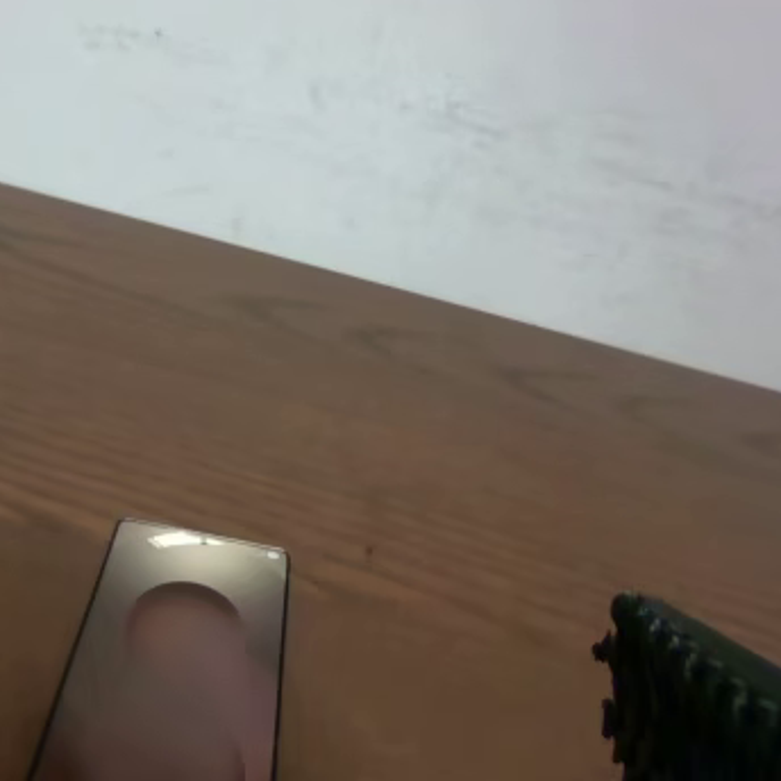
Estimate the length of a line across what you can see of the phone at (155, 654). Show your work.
Actual span ≈ 7.9 cm
Opposite edges: (73, 649), (282, 664)
Apparent span = √((282 - 73)² + (664 - 649)²) = 210 px
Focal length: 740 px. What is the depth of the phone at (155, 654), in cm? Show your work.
Distance from the camera = focal length × actual span / apparent span = 740 × 7.9 / 210 = 27.8 cm
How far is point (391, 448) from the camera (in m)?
0.429
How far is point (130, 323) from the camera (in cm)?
47.2
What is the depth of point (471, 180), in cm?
57.9
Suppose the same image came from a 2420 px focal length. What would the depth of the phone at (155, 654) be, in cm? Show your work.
Distance from the camera = focal length × actual span / apparent span = 2420 × 7.9 / 210 = 91.0 cm
